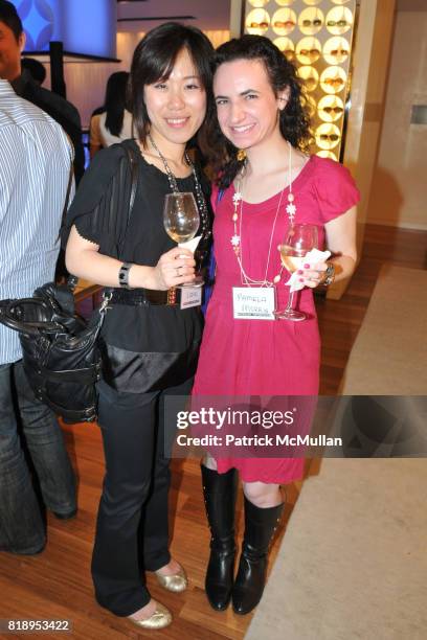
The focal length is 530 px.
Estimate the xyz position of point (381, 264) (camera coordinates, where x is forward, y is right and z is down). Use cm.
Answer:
(643, 204, -68)

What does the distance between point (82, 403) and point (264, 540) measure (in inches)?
31.1

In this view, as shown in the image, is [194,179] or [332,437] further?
[332,437]

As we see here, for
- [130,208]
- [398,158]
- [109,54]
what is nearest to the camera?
[130,208]

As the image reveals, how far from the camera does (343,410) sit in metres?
3.15

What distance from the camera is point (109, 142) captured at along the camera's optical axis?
175 inches

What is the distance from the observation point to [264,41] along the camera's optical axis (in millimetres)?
1526

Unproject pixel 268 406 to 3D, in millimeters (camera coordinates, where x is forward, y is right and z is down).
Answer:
(1645, 171, 269)

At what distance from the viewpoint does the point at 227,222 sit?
1.60 metres

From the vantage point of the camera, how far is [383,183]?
8.46 metres

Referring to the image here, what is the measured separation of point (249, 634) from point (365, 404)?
70.7 inches

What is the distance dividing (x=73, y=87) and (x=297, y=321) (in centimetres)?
445

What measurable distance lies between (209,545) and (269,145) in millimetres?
1509

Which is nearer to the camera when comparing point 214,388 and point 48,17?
point 214,388

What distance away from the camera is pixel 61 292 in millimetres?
1654

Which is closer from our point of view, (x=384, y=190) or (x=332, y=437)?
(x=332, y=437)

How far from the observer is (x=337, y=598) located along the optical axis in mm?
1908

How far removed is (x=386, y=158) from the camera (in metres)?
8.35

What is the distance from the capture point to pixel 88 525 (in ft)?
7.17

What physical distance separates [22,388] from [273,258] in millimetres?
1033

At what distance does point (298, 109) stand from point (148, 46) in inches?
19.9

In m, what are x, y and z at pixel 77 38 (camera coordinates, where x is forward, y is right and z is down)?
(4.58, -1.17, -2.44)

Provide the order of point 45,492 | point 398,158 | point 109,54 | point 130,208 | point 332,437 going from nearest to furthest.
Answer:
point 130,208 < point 45,492 < point 332,437 < point 109,54 < point 398,158
